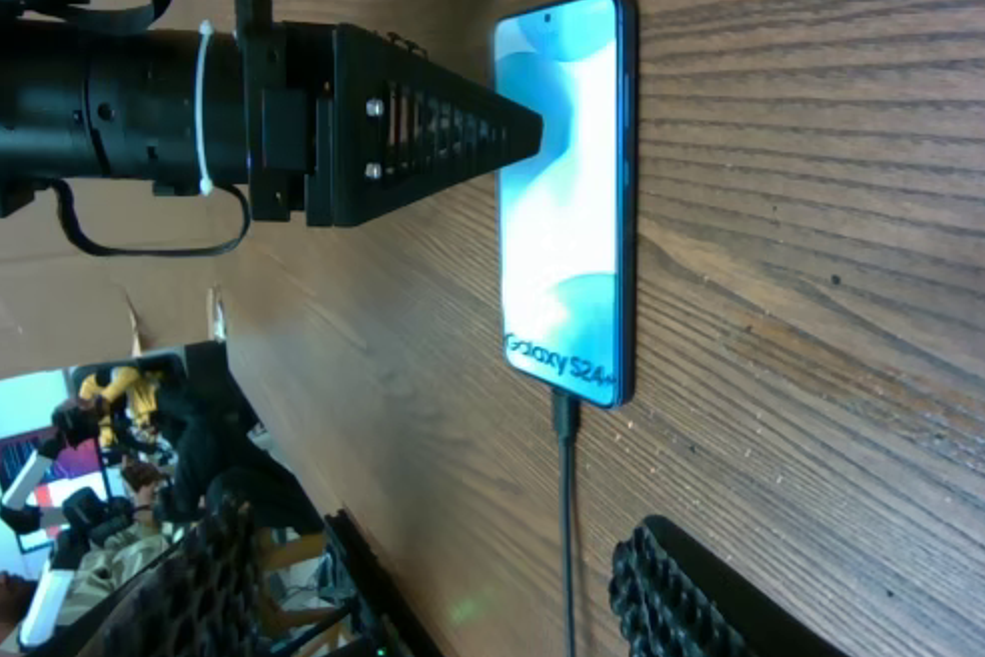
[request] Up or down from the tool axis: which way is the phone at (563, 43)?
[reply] up
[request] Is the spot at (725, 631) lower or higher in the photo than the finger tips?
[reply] lower
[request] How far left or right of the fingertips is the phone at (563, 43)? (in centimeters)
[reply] right by 3.9 centimeters
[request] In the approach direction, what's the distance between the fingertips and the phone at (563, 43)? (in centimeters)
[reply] 19.5 centimeters
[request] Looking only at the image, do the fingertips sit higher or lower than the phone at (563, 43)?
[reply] lower
